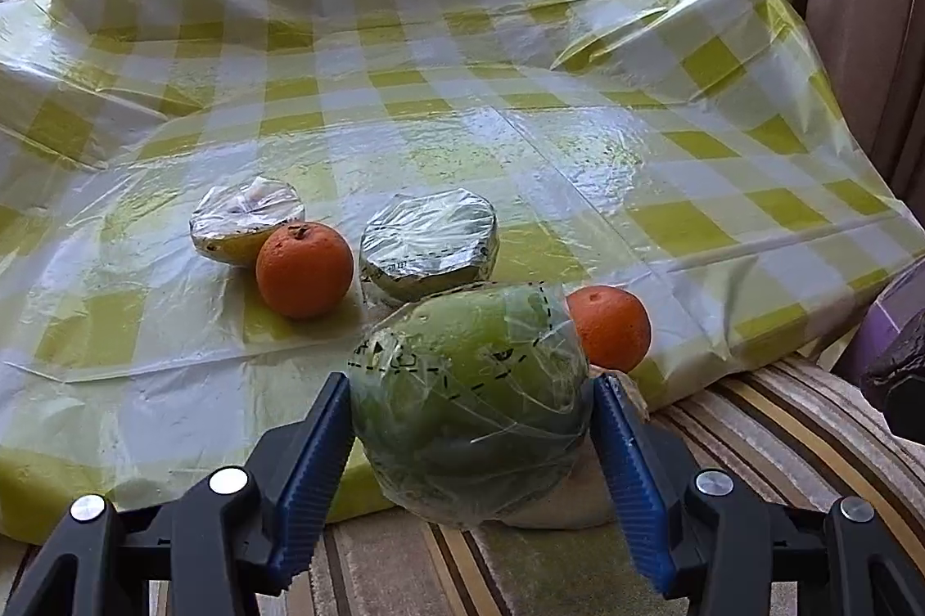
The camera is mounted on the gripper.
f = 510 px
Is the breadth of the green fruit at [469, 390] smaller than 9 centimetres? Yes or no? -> Yes
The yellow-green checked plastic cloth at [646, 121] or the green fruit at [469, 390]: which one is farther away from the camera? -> The yellow-green checked plastic cloth is further.
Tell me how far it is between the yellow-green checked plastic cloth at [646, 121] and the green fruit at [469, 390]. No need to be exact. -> Looks like 0.41 metres.
